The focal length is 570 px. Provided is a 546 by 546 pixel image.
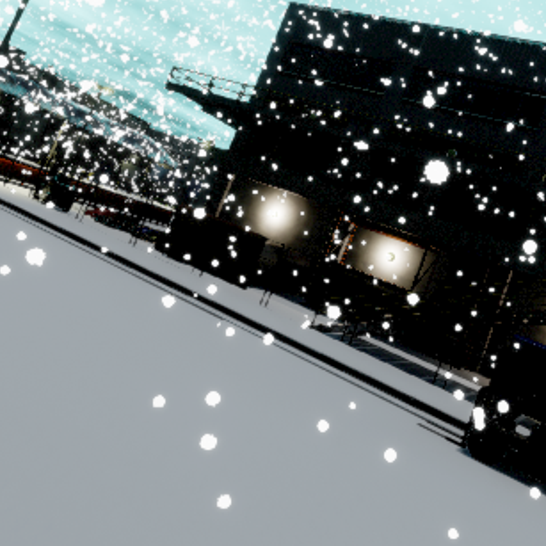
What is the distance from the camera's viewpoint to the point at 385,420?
11.8 m

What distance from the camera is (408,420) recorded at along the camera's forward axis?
40.7ft

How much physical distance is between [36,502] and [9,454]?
81 centimetres

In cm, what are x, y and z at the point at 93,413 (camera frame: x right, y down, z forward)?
(-203, 160, 766)

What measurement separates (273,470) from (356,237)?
20.7 m

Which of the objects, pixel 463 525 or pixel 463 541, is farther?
pixel 463 525

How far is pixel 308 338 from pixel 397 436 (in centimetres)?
576

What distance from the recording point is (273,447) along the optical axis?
8427mm

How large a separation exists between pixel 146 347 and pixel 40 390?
3.43m

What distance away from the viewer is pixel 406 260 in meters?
25.9

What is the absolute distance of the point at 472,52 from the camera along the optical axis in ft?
83.1

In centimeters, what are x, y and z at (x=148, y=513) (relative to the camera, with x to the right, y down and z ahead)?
(-104, 213, 587)

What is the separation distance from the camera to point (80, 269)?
16341 mm

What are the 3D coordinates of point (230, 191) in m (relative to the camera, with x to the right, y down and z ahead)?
(-2.10, -4.65, 31.98)

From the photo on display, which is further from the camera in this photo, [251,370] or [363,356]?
[363,356]

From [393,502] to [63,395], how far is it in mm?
4422

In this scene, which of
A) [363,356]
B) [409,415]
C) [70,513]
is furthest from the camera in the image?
[363,356]

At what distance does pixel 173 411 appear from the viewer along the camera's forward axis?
8.52 meters

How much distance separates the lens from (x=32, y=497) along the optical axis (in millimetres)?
5585

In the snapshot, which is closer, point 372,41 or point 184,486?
point 184,486

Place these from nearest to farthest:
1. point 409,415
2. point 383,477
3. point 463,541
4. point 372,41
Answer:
1. point 463,541
2. point 383,477
3. point 409,415
4. point 372,41

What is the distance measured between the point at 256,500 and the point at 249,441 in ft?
5.39

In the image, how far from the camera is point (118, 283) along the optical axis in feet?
53.2
